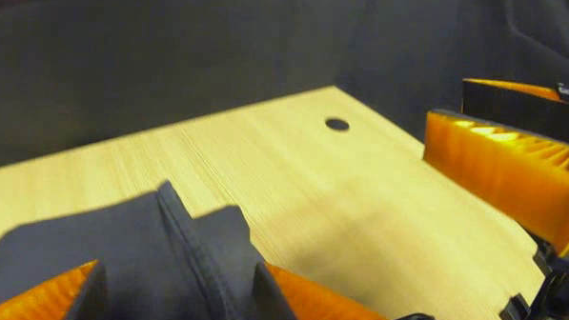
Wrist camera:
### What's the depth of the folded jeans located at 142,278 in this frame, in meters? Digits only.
0.264

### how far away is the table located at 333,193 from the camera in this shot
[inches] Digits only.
17.1

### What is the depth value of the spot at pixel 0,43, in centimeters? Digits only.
25.7

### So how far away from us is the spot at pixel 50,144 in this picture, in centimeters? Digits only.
41.3

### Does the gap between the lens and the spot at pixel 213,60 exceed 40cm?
Yes

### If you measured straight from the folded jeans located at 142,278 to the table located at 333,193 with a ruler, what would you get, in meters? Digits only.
0.281

